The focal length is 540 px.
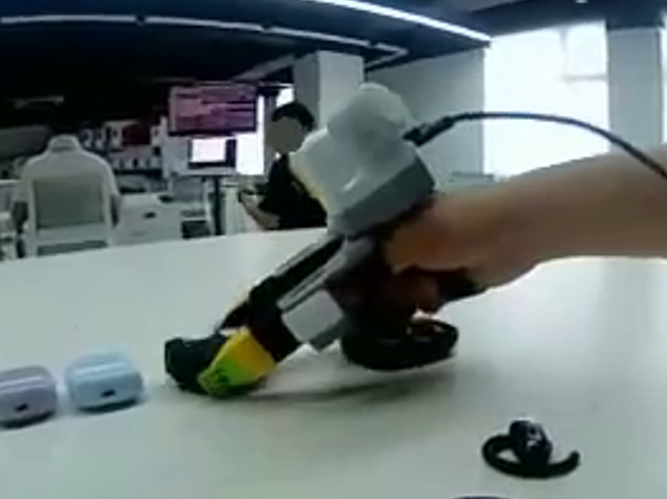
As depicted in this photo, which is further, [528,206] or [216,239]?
[216,239]

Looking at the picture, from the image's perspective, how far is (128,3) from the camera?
4379 millimetres

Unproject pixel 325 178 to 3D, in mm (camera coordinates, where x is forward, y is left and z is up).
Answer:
(303, 4, 40)

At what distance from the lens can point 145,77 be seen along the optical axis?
5.969 metres

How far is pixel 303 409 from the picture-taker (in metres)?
0.302

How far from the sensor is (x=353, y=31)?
584.2 centimetres

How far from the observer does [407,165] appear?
29.9cm

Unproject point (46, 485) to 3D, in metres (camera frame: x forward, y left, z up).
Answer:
(0.209, 0.137, -0.108)

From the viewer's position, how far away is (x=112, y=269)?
777 millimetres

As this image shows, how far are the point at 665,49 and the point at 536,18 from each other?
4.724 feet

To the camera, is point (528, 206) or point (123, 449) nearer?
point (123, 449)

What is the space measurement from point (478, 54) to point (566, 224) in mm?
6133

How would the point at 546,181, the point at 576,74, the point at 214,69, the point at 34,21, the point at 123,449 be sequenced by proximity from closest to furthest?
the point at 123,449 < the point at 546,181 < the point at 34,21 < the point at 576,74 < the point at 214,69

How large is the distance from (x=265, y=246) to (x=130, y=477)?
30.29 inches

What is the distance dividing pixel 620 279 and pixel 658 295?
0.086m

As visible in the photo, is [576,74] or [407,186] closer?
[407,186]

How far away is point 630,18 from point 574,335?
5.088m

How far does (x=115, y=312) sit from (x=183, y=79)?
6194 millimetres

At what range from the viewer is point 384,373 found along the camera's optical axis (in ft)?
1.162

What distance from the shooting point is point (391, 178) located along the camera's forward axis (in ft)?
0.975

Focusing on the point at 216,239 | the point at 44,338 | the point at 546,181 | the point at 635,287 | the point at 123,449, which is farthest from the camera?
the point at 216,239

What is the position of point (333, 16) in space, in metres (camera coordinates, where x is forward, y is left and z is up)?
(5.383, 0.021, 2.516)

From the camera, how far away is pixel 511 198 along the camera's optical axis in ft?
0.976
